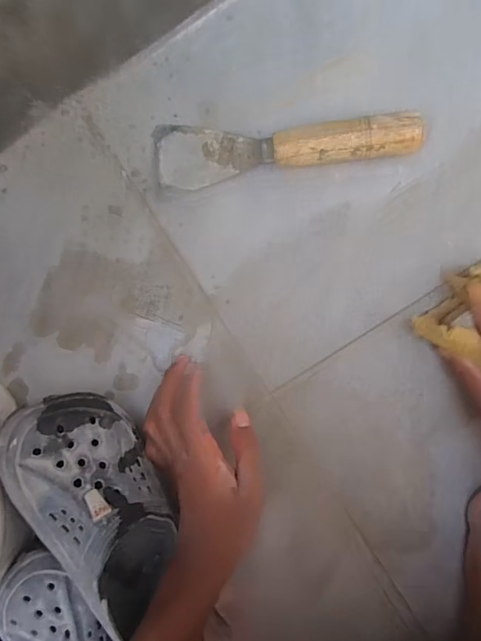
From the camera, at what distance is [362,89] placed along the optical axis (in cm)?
41.3

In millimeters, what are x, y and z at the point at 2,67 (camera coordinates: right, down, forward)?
(-171, -182, 338)

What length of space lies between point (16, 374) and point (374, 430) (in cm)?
33.3

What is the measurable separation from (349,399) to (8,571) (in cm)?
33.1

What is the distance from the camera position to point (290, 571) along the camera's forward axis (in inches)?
16.91

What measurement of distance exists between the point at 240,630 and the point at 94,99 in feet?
1.614

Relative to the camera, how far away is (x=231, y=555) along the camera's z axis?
0.382m

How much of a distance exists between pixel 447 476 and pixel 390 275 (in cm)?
18.9

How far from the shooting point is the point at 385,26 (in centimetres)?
40.6

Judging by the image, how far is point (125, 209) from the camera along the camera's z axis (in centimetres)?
42.8

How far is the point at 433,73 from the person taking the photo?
40.9 centimetres

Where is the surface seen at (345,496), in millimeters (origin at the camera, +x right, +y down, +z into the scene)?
(97, 162, 433)

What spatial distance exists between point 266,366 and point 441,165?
0.236 meters

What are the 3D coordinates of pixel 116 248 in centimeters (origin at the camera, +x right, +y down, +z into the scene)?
(-11.3, -6.6, 43.1)

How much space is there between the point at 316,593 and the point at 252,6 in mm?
524

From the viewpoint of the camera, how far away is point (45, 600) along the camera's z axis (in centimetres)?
39.7

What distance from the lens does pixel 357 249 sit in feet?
1.380

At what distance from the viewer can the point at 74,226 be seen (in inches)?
16.92
